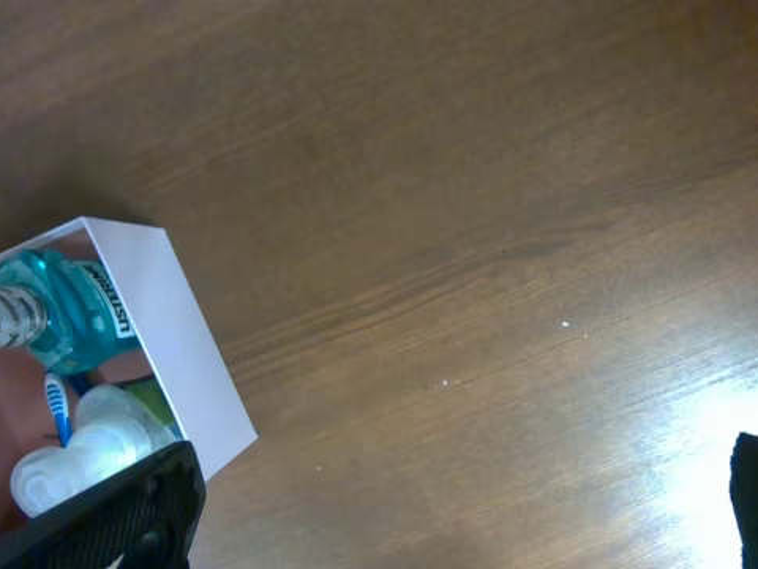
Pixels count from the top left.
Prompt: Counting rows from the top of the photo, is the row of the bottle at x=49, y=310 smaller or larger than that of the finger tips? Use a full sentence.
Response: The row number is smaller for the bottle at x=49, y=310.

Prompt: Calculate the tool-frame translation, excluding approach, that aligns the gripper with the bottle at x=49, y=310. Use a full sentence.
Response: The sideways and vertical offset from the gripper's axis to the bottle at x=49, y=310 is 22 centimeters to the left and 6 centimeters down.

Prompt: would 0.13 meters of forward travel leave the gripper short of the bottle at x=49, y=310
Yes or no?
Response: yes

